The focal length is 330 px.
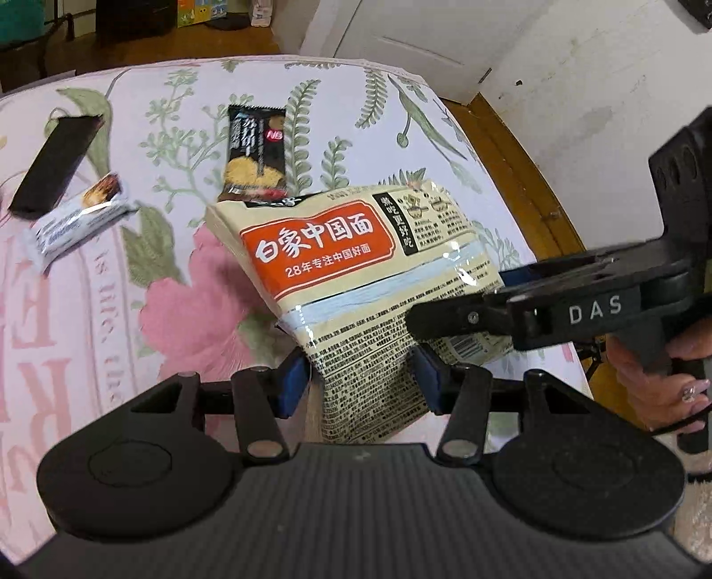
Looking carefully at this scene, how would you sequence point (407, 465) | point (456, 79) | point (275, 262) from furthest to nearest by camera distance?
point (456, 79), point (275, 262), point (407, 465)

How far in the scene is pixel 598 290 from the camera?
9.5cm

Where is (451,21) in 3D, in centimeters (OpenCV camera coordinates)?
(38.6, -109.2, 107.3)

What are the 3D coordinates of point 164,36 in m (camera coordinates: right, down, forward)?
(-0.863, -1.050, 0.971)

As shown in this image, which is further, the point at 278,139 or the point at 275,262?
the point at 278,139

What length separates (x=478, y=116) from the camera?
5.220ft

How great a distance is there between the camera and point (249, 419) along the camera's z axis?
0.236ft

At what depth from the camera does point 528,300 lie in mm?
111

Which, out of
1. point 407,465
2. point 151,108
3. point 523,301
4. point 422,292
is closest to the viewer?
point 407,465

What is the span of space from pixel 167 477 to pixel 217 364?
0.167 meters

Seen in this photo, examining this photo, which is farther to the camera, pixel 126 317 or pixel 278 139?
pixel 278 139

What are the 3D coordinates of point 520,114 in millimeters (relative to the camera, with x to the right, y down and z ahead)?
(791, -807, 1381)

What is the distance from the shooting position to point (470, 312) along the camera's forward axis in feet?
0.467

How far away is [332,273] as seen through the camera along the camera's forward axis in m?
0.152

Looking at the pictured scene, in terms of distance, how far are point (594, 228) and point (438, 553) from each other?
1565 millimetres

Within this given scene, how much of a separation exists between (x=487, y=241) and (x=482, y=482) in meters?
0.331

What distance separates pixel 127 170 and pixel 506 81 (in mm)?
1746

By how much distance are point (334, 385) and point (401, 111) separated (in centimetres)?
39.9

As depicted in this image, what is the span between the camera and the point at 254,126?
0.957 feet

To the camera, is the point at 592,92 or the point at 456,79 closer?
the point at 592,92

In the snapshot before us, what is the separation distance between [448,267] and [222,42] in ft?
4.926

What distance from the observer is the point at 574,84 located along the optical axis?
42.33 inches

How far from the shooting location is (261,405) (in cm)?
8.0
